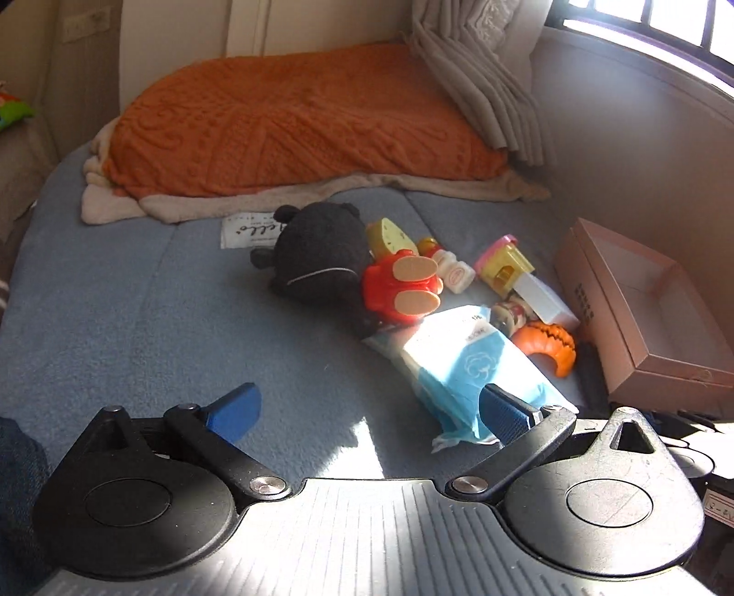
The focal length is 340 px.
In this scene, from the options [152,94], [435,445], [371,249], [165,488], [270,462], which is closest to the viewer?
[165,488]

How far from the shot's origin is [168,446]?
0.081m

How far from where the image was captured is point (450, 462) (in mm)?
185

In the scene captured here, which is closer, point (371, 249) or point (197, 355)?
point (197, 355)

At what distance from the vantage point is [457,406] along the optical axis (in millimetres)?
179

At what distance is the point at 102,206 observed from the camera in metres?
0.296

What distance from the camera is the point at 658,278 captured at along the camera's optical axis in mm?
338

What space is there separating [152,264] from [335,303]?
17.7 cm

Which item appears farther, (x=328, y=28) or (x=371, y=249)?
(x=328, y=28)

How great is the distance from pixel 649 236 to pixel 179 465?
2.003 ft

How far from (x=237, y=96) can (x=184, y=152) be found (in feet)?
0.552

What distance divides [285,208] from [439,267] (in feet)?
0.453

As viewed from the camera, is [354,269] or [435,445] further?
[354,269]

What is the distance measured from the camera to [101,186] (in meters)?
0.319

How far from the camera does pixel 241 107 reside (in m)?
0.381

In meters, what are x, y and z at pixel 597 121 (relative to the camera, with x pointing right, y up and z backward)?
(0.401, 0.314, -0.434)

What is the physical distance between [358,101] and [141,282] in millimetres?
418

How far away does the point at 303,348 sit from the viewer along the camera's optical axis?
0.230 meters

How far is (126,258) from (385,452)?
0.279m

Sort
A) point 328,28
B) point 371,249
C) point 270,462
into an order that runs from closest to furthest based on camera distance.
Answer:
point 270,462
point 371,249
point 328,28

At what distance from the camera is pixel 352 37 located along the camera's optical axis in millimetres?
541

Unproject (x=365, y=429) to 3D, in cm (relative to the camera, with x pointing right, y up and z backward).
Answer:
(-0.1, -7.6, -19.4)

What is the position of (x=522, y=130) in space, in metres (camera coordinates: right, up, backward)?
(0.254, 0.282, -0.469)
